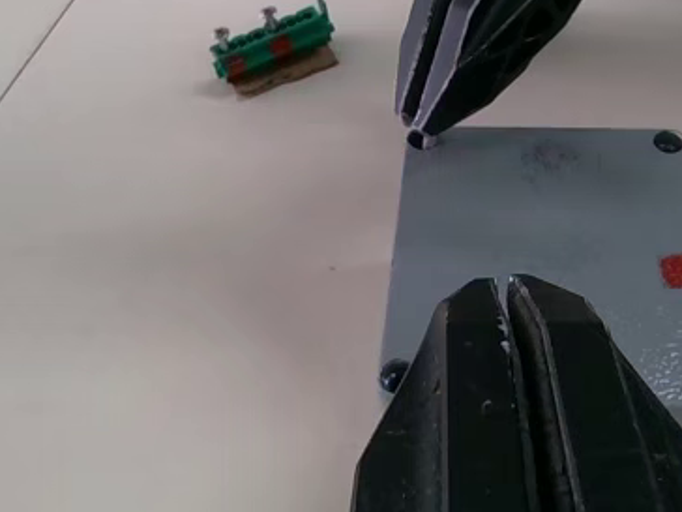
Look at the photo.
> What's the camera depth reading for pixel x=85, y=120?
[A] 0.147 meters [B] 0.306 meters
B
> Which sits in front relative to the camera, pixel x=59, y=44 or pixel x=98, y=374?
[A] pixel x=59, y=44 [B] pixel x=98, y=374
B
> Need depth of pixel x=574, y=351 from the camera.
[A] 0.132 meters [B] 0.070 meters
B
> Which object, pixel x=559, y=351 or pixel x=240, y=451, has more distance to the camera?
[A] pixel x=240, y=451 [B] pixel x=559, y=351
A
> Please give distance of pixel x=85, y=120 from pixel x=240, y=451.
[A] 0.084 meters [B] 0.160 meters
B
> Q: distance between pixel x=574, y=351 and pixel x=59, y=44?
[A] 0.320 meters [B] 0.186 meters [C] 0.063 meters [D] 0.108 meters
A
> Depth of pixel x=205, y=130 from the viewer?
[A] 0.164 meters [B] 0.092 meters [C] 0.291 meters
C
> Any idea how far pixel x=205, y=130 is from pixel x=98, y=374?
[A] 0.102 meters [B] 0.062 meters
A
